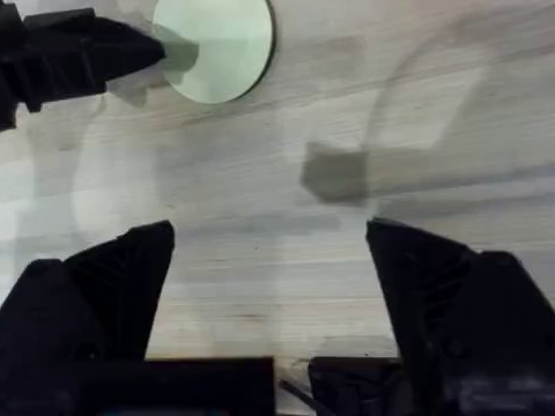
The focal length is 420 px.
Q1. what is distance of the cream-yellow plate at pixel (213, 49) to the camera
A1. 14.6 in

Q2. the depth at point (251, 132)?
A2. 15.1 in

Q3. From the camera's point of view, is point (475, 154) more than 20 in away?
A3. no

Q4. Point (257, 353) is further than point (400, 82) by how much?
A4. 4.2 in

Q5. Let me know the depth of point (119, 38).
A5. 12.4 in

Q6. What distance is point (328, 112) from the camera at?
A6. 14.1 in

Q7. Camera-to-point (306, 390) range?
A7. 17.1 in

